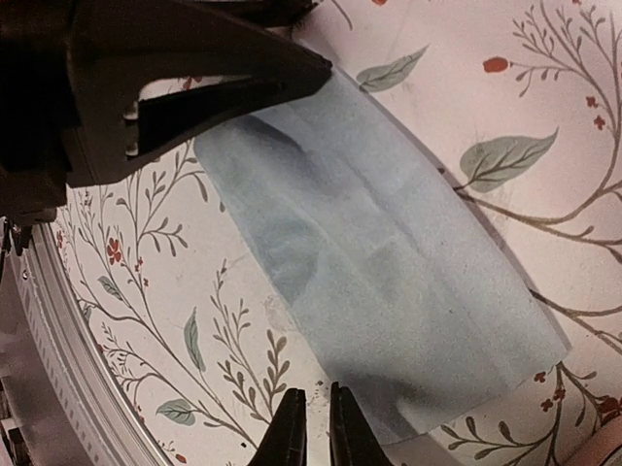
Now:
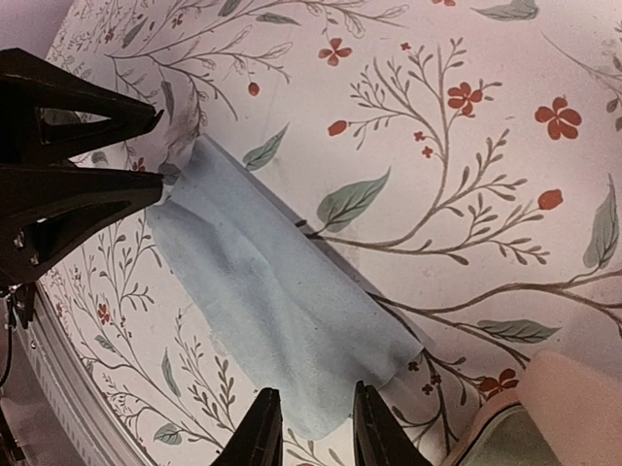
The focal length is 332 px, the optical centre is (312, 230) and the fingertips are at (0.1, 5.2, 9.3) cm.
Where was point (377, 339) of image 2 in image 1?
[522, 336]
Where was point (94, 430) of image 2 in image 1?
[82, 384]
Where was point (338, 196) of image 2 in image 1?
[491, 148]
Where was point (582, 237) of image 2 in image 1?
out of view
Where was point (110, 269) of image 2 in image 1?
[132, 196]
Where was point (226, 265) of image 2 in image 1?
[315, 207]
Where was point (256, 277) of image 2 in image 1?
[363, 229]
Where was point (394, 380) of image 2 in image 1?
[516, 390]
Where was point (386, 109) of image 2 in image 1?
[555, 60]
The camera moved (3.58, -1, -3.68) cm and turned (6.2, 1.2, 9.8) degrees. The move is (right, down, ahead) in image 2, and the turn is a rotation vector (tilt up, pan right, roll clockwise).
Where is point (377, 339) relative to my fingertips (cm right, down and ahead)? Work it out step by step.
Same point in image 1: (522, 336)
Lens distortion: too large to triangulate
Depth by eye ≈ 11.3 cm
Right of the camera ≈ 2.3 cm
Down from the camera ≈ 3.9 cm
From the fingertips = (right, down, depth) − fingertips = (2.3, 3.9, 11.3) − (0.1, 5.2, 9.3) = (2.2, -1.3, 2.0) cm
Between the fingers? no
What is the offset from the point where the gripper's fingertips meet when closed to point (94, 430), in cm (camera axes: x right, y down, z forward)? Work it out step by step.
Same point in image 1: (82, 384)
Lens distortion: too large to triangulate
Depth by eye ≈ 20.8 cm
Right of the camera ≈ -18.9 cm
Down from the camera ≈ 17.3 cm
From the fingertips = (right, down, depth) − fingertips = (-18.9, 17.3, 20.8) − (0.1, 5.2, 9.3) = (-19.0, 12.1, 11.5) cm
Between the fingers? no
